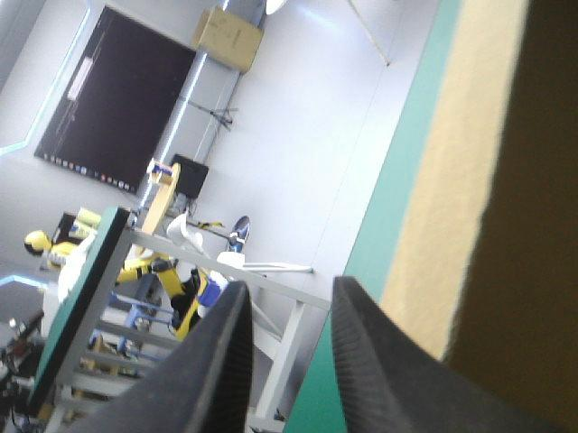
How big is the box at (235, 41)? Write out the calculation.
Physical size ~ 93.2 cm
Endpoints: (197, 23), (256, 52)
Apparent size = sqrt((256 - 197)**2 + (52 - 23)**2) = 66 px
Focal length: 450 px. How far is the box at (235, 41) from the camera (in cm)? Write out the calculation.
Depth = focal length * physical size / apparent size = 450 * 93.2 / 66 = 635.5 cm
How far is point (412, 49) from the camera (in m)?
2.839
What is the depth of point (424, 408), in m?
0.063
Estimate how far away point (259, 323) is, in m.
2.474
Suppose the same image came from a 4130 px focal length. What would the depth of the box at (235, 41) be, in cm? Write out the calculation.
Depth = focal length * physical size / apparent size = 4130 * 93.2 / 66 = 5832.1 cm
